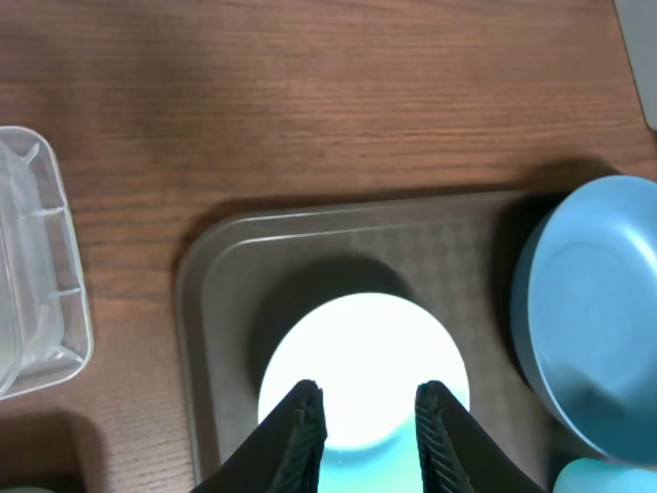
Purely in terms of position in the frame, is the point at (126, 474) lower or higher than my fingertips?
The point at (126, 474) is lower in the frame.

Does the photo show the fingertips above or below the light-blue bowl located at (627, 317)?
The fingertips appear below the light-blue bowl located at (627, 317) in the photo.

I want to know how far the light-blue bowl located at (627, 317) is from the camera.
I'd say 36.6 cm.

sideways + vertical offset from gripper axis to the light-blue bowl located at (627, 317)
Go 21.6 cm to the right and 14.1 cm down.

